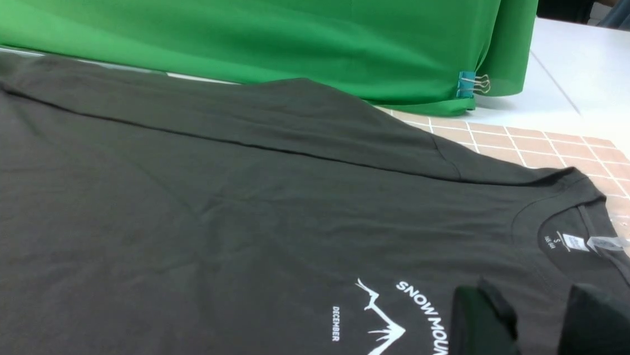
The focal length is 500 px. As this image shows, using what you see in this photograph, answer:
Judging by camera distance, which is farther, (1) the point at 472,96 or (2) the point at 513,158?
(1) the point at 472,96

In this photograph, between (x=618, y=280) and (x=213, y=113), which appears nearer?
(x=618, y=280)

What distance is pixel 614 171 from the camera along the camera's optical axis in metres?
0.495

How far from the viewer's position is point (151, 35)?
63.5cm

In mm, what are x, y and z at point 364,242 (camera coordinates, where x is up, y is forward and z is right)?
(-49, 377, 37)

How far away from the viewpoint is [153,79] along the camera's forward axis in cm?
60.9

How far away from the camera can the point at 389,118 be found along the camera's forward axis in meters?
0.556

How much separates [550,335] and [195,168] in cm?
30.9

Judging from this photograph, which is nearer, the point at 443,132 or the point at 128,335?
the point at 128,335

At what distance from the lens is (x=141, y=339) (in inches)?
11.48

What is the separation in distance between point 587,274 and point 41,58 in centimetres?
62.8

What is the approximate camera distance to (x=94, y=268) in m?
0.337

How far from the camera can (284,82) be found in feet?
2.050

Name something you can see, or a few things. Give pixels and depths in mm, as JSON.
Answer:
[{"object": "shirt", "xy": [197, 202], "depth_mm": 408}, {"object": "collar", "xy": [564, 214], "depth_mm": 425}]

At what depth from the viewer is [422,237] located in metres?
0.387

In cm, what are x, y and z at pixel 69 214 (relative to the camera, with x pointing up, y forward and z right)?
(-2.7, 38.5, -18.1)

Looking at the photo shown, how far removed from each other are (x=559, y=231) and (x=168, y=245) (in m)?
0.306

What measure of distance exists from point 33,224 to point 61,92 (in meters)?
0.241
